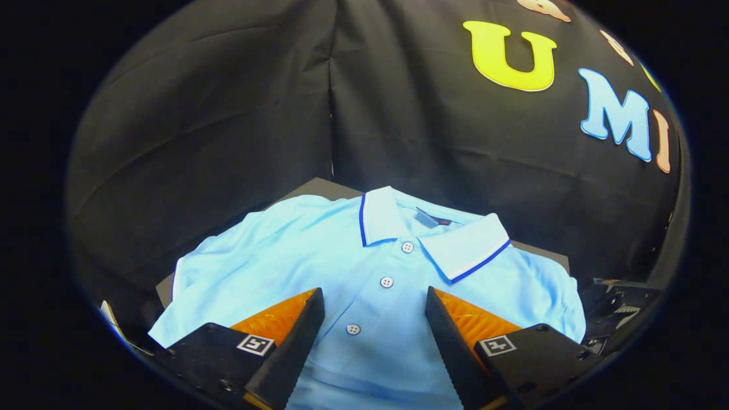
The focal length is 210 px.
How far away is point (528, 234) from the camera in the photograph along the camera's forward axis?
635mm

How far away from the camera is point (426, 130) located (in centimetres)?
67.0

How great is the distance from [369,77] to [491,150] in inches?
19.26

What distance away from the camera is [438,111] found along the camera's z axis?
2.007 ft

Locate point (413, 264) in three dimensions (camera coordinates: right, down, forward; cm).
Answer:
(4.0, 5.6, 16.9)

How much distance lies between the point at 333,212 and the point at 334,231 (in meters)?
0.034

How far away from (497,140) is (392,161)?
1.265 feet

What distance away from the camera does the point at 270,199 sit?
26.20 inches

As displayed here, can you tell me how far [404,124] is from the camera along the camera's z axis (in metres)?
0.680

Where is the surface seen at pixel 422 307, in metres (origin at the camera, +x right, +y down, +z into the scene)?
(0.042, 0.087, 0.137)

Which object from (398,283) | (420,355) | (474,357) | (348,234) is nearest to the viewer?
(474,357)

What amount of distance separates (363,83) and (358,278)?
2.307 feet

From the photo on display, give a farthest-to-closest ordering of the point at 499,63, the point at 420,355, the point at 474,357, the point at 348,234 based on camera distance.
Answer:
the point at 499,63 → the point at 348,234 → the point at 420,355 → the point at 474,357

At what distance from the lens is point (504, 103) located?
491 millimetres

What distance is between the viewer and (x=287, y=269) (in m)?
0.174

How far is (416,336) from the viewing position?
117 millimetres

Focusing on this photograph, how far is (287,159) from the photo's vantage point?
0.651 meters

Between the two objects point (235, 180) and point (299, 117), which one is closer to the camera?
point (235, 180)

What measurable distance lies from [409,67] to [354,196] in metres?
0.586

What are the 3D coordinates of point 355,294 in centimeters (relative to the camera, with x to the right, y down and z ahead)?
(-0.8, 7.7, 14.9)

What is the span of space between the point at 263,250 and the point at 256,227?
4.4 cm

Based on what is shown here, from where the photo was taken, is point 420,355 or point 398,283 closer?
point 420,355

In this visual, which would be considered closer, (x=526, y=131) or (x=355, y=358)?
(x=355, y=358)
